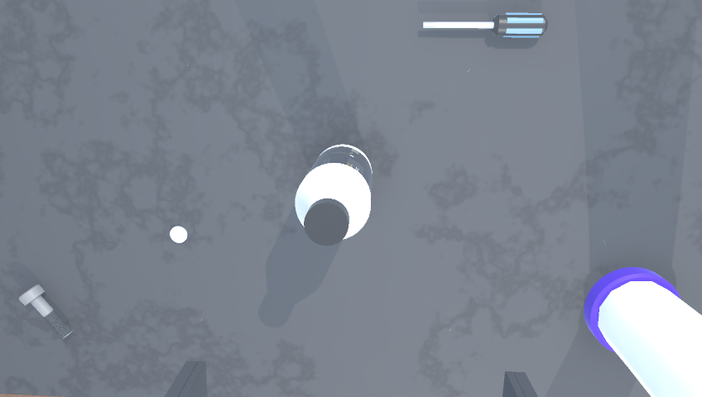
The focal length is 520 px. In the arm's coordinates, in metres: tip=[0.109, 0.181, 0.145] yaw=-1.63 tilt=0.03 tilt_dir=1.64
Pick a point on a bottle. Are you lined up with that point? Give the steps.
Bottle: pixel (335, 195)
Going straight down, the gripper lands at: (367, 205)
Offset right in the image ≈ -0.022 m
Offset up in the image ≈ 0.013 m
Image right, in the arm's axes = (cos(yaw), sin(yaw)) = (cos(-1.63), sin(-1.63)) = (-0.059, -0.998)
Image up, in the arm's axes = (-sin(yaw), cos(yaw)) = (0.998, -0.059)
Move = offset right · image right + offset up · image up = -0.022 · (-0.059, -0.998) + 0.013 · (0.998, -0.059) = (0.014, 0.021) m
Target = tip + move = (0.109, 0.181) + (0.014, 0.021) = (0.123, 0.202) m
Distance to move = √(0.014² + 0.021²) = 0.025 m
Lined up (within 0.02 m)? 0.025 ≥ 0.02, so no
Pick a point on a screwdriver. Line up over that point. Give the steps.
Screwdriver: pixel (502, 25)
Going straight down, the gripper lands at: (367, 205)
Offset right in the image ≈ 0.114 m
Offset up in the image ≈ 0.140 m
Image right, in the arm's axes = (cos(yaw), sin(yaw)) = (cos(-1.63), sin(-1.63)) = (-0.059, -0.998)
Image up, in the arm's axes = (-sin(yaw), cos(yaw)) = (0.998, -0.059)
Move = offset right · image right + offset up · image up = 0.114 · (-0.059, -0.998) + 0.140 · (0.998, -0.059) = (0.133, -0.122) m
Target = tip + move = (0.109, 0.181) + (0.133, -0.122) = (0.242, 0.059) m
Distance to move = √(0.133² + (-0.122)²) = 0.180 m
Lined up before moving (within 0.02 m)? 0.180 ≥ 0.02, so no
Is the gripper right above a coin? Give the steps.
Coin: pixel (178, 234)
Going straight down, the gripper lands at: (367, 205)
Offset right in the image ≈ -0.196 m
Offset up in the image ≈ -0.072 m
Image right, in the arm's axes = (cos(yaw), sin(yaw)) = (cos(-1.63), sin(-1.63)) = (-0.059, -0.998)
Image up, in the arm's axes = (-sin(yaw), cos(yaw)) = (0.998, -0.059)
Move = offset right · image right + offset up · image up = -0.196 · (-0.059, -0.998) + (-0.072) · (0.998, -0.059) = (-0.060, 0.200) m
Target = tip + move = (0.109, 0.181) + (-0.060, 0.200) = (0.049, 0.381) m
Distance to move = √((-0.060)² + 0.200²) = 0.209 m
Lined up (within 0.02 m)? 0.209 ≥ 0.02, so no
